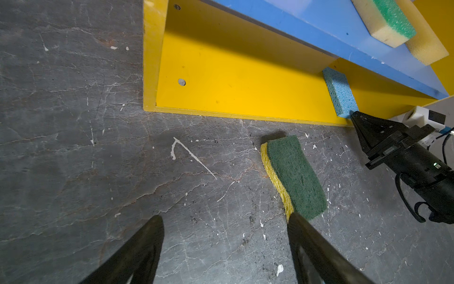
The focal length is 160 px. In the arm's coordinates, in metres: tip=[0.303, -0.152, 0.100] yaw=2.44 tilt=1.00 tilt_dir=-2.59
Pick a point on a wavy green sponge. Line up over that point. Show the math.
Wavy green sponge: pixel (296, 176)
Spot straight below the gripper: (190, 223)
Offset right in the picture ≈ 0.139 m
Offset up in the picture ≈ 0.053 m
Picture right, in the arm's axes = (cos(yaw), sin(yaw)) = (cos(2.44), sin(2.44)) = (-0.764, 0.645)
Picture up, in the arm's axes = (-sin(yaw), cos(yaw)) = (-0.645, -0.764)
Move = offset right × picture right + offset up × picture up = 0.139 × (-0.764, 0.645) + 0.053 × (-0.645, -0.764) = (-0.140, 0.049) m
Target = tip + move = (0.303, -0.152) + (-0.140, 0.049) = (0.163, -0.103) m
Length of the move = √((-0.140)² + 0.049²) = 0.148 m
Already lined up (within 0.02 m)? 0.148 ≥ 0.02, so no
